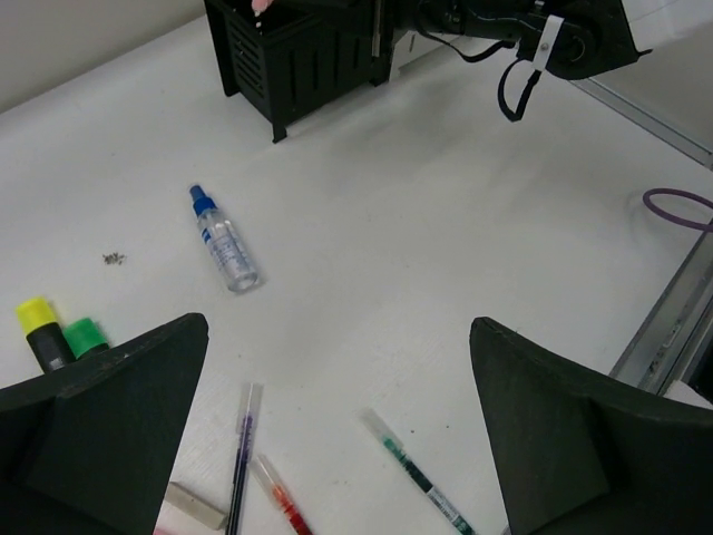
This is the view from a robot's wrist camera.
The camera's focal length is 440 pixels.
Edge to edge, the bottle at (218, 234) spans 3.2 cm.
